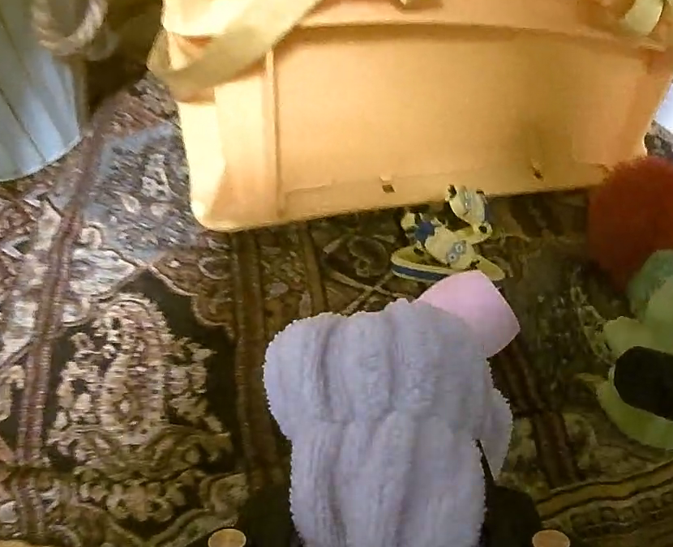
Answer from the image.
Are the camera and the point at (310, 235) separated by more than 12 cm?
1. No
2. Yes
2.
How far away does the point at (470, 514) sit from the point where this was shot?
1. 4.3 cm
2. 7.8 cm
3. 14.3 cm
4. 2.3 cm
2.
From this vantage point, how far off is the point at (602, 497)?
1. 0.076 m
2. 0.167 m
2.
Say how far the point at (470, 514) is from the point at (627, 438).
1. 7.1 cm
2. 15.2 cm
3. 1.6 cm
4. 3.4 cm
2.
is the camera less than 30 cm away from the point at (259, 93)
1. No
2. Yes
2.
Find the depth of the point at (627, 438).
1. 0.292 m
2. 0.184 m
2.
